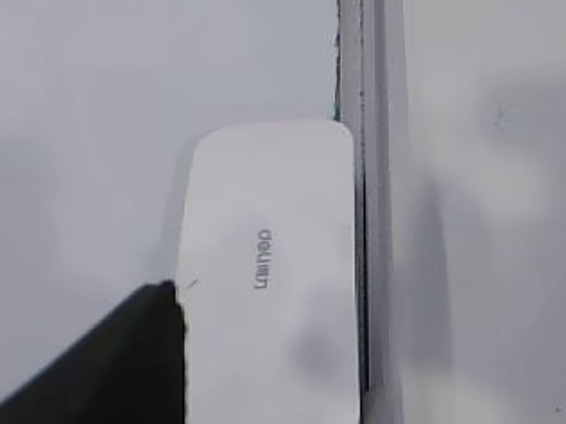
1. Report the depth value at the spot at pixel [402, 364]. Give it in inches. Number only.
12.7
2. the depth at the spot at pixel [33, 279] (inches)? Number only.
14.1
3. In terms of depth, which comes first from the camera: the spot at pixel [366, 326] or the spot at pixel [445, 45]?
spot at pixel [366, 326]
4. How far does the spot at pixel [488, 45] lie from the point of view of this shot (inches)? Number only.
15.7
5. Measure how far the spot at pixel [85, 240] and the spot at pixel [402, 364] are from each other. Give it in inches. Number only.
5.4
